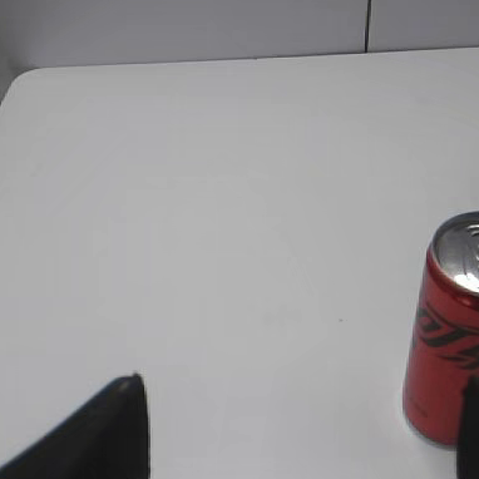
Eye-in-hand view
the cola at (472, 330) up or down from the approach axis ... Down
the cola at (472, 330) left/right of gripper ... Right
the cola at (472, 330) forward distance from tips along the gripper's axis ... 14.8 centimeters
